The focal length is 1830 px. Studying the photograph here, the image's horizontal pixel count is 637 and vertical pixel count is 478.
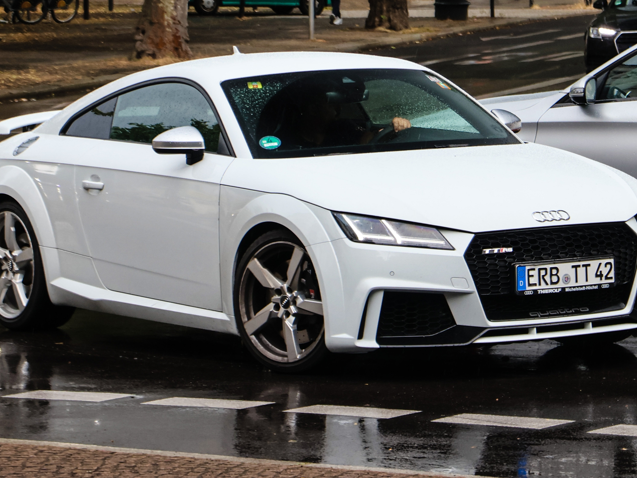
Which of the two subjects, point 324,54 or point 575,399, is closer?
point 575,399

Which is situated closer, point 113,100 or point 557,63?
point 113,100

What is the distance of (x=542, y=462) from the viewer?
21.1ft

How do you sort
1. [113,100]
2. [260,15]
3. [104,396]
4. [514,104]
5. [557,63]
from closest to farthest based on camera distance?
[104,396], [113,100], [514,104], [557,63], [260,15]

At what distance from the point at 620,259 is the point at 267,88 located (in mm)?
1930

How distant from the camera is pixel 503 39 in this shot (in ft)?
110

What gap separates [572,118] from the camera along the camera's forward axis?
11032mm

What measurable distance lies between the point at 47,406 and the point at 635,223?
8.76ft

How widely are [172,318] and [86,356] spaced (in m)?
0.59

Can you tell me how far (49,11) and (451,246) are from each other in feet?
107

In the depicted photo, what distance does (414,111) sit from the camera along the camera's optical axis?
8880 mm

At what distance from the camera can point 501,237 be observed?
25.3 ft

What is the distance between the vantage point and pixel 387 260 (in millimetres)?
7677

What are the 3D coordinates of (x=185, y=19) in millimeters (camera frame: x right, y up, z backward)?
(-2011, 3328, -27888)

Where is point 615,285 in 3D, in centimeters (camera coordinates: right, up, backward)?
(130, -21, -800)

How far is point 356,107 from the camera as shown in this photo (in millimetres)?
8739

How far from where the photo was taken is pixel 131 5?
157ft

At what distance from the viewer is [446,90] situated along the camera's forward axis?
362 inches

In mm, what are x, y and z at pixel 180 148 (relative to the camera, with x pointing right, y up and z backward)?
(-630, 412, -8408)

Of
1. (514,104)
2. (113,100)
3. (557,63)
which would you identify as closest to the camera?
(113,100)

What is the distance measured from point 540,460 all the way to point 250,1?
3641cm

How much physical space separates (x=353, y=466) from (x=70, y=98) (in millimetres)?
17831

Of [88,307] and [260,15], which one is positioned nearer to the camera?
[88,307]
